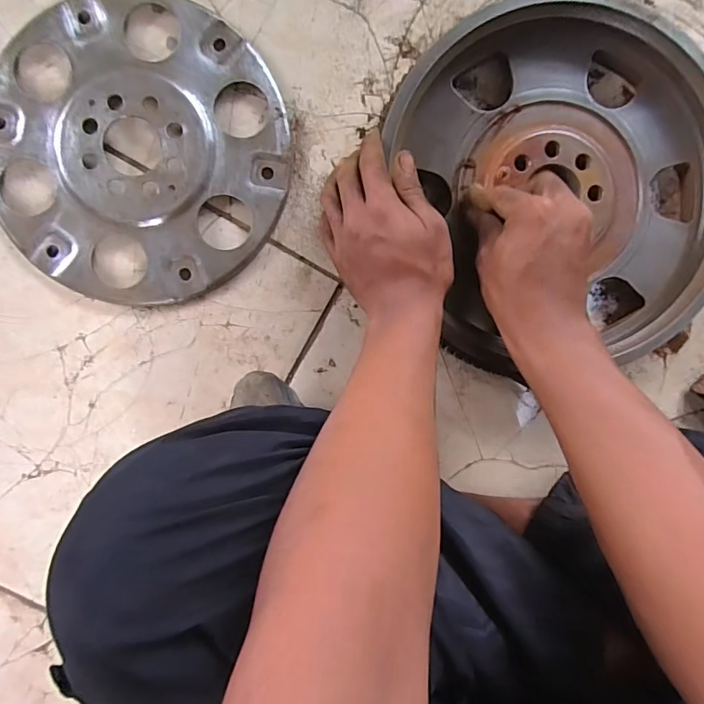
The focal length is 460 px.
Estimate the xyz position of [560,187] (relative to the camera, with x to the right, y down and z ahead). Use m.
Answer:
(0.153, -0.121, 0.340)

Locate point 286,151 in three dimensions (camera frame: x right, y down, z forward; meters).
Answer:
(-0.058, -0.177, 0.410)

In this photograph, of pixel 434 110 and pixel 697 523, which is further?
pixel 434 110

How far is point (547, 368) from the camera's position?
0.31m

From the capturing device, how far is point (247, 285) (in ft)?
1.40

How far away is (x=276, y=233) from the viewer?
42.3cm

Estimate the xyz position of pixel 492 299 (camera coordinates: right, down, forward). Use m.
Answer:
(0.105, -0.040, 0.346)

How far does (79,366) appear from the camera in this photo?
1.400 ft

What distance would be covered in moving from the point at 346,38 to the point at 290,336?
270mm

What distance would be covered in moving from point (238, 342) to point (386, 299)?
15.6cm

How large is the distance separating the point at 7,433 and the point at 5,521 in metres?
0.08

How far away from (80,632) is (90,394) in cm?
26.1

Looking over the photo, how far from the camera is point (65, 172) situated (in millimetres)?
398

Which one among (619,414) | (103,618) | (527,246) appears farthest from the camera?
(527,246)

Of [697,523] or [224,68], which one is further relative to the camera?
[224,68]

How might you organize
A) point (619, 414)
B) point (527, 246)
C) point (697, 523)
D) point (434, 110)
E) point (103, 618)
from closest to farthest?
point (103, 618)
point (697, 523)
point (619, 414)
point (527, 246)
point (434, 110)

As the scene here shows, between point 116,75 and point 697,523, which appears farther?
point 116,75

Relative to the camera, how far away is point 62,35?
0.39m

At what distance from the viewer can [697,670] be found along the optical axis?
237 millimetres

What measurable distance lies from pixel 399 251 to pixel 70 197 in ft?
0.95

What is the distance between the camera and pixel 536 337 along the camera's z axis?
320 millimetres

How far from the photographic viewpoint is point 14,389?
1.396 feet

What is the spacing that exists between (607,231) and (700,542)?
0.27 metres
